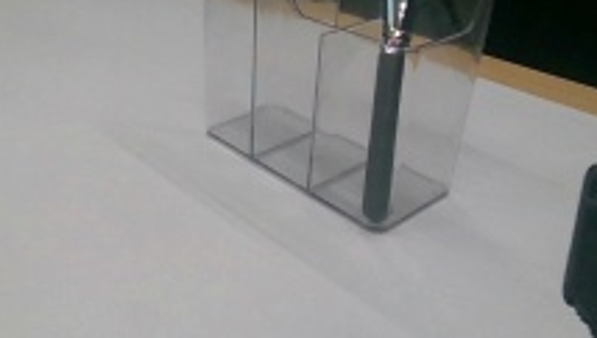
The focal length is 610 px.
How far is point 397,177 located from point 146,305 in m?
0.12

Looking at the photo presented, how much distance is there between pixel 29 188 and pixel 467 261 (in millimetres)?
205

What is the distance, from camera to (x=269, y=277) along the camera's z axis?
0.25 m

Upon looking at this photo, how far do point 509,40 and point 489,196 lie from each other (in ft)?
6.03

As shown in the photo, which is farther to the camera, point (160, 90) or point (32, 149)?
point (160, 90)

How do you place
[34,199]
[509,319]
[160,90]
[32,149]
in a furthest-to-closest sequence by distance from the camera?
[160,90] > [32,149] > [34,199] > [509,319]

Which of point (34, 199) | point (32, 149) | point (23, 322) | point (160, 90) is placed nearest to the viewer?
point (23, 322)

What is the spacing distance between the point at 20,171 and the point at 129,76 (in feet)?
0.45

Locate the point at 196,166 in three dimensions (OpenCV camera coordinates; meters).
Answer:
(-0.055, -0.002, 0.318)

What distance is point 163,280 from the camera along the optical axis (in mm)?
240

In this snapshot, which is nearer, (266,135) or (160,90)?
(266,135)

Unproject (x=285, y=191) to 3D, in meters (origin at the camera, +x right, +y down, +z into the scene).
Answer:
(-0.007, 0.011, 0.304)

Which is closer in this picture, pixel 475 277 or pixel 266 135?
pixel 475 277

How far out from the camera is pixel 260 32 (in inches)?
11.16

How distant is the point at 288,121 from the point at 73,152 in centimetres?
12.1

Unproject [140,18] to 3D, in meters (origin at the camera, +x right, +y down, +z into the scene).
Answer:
(-0.142, -0.135, 0.527)

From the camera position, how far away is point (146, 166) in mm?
314

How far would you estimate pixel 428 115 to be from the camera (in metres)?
0.26

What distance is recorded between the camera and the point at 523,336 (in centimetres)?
23.4

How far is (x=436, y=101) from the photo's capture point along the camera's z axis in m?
0.26

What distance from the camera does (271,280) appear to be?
24.6 centimetres

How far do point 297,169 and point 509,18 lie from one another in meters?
1.78

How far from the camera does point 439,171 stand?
29.2cm
